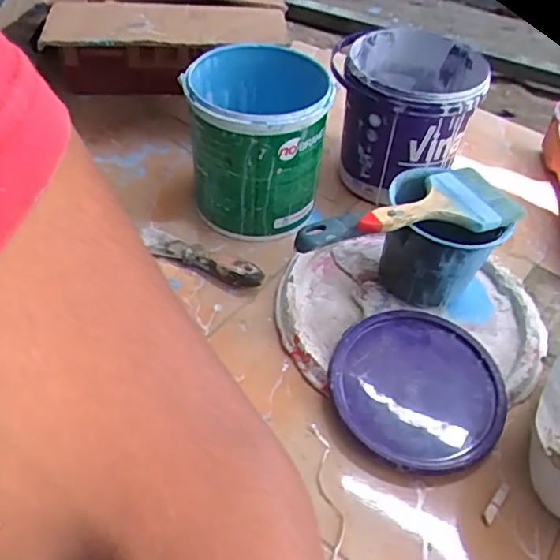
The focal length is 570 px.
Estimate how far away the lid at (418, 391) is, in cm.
59.7
